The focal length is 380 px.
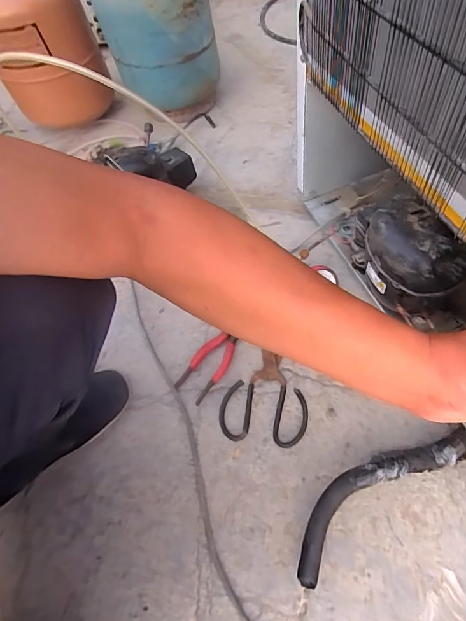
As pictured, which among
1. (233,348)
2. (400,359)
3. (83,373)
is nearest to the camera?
(400,359)

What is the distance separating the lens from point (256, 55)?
3.683 ft

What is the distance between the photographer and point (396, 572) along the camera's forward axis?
0.490 metres

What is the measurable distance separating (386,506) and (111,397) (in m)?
0.430

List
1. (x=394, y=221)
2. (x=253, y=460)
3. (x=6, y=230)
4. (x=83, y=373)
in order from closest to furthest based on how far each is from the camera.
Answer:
(x=6, y=230) → (x=83, y=373) → (x=394, y=221) → (x=253, y=460)

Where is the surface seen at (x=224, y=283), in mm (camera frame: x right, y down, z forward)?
(-5, -21, 271)

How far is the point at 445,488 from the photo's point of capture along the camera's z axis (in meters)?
0.516

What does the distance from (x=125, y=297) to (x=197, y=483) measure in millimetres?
358

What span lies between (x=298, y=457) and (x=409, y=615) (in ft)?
0.700

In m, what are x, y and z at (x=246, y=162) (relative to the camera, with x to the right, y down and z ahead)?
(0.035, -0.356, 0.871)

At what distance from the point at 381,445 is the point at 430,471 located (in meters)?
0.070

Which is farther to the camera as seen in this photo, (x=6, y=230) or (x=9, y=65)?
(x=9, y=65)

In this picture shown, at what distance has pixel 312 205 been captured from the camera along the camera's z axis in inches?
29.38

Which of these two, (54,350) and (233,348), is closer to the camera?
(54,350)

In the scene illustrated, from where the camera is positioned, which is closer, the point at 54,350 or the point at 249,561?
the point at 54,350

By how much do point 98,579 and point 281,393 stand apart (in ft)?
1.105

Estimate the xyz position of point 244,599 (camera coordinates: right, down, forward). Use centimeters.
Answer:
(1.8, 35.5, 50.5)

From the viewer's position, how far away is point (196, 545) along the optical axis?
54.1 centimetres

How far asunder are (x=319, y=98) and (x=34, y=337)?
1.767ft

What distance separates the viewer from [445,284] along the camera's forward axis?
48.1cm

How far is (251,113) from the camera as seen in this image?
96.6 cm

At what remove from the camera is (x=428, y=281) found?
0.485m

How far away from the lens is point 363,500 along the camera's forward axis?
529 millimetres
